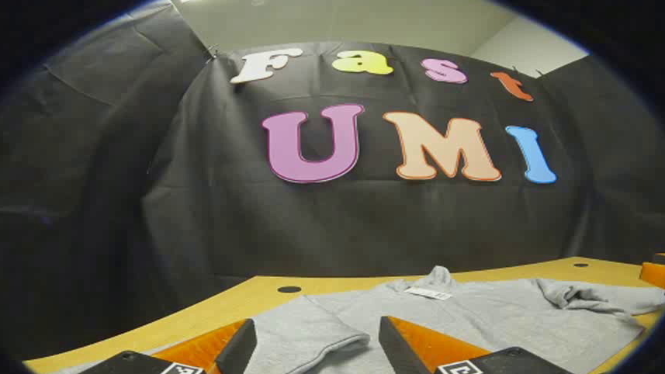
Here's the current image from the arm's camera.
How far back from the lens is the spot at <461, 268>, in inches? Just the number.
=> 23.8
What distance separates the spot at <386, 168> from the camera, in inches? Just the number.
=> 26.1
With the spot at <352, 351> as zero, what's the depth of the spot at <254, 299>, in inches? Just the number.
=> 8.8
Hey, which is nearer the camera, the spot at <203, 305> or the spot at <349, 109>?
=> spot at <203, 305>
